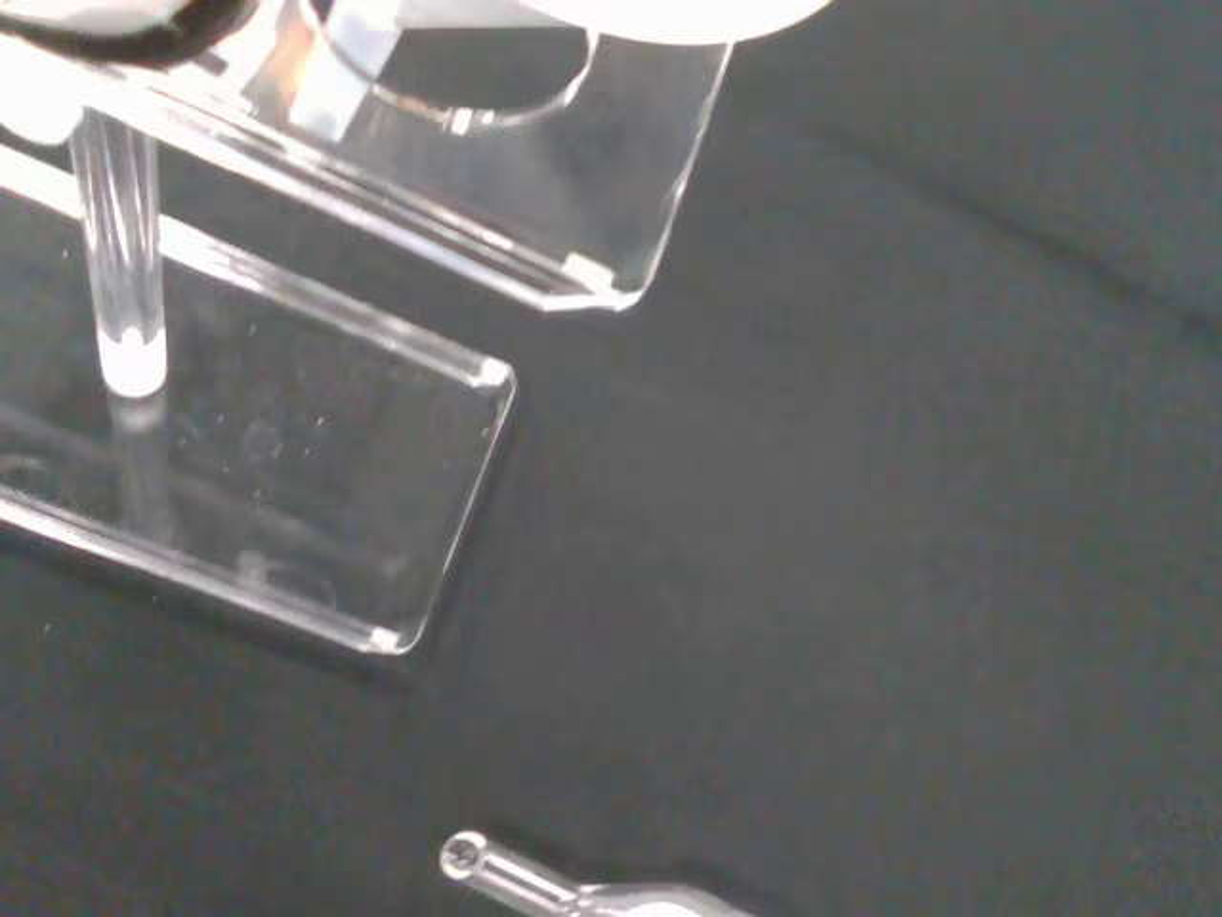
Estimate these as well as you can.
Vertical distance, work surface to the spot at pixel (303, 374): 0 cm
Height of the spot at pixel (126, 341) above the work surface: 4 cm
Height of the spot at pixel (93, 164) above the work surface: 11 cm
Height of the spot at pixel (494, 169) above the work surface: 19 cm
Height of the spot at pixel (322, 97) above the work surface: 19 cm
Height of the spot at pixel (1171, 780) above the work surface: 0 cm
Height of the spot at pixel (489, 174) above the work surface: 19 cm
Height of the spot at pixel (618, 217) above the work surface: 19 cm
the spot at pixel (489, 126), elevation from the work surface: 19 cm
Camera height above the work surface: 33 cm
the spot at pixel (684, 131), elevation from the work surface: 19 cm
